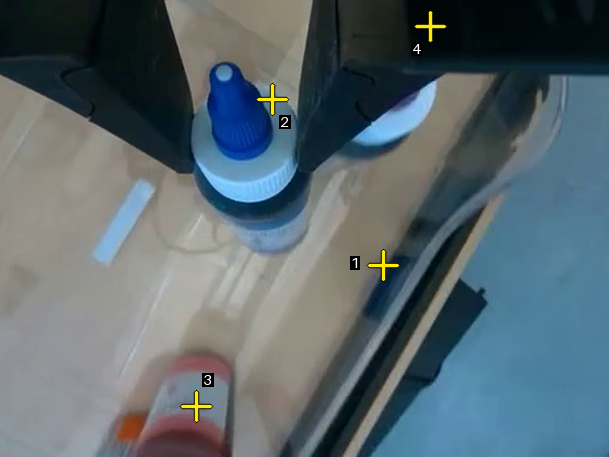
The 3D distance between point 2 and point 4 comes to 7 cm.
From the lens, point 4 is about 4 cm away.
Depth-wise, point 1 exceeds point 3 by 6 cm.
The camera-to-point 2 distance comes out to 10 cm.
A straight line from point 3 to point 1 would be 11 cm long.
